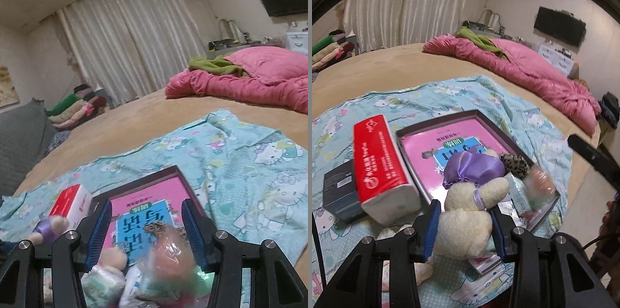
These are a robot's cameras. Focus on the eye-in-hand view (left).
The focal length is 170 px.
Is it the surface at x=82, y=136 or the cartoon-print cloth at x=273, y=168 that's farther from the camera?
surface at x=82, y=136
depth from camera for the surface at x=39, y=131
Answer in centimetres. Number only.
140.5
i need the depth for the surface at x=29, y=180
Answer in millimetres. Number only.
830
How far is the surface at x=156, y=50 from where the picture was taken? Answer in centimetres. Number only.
253.2
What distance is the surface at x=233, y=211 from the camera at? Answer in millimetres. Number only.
251
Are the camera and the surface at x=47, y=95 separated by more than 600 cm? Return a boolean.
False
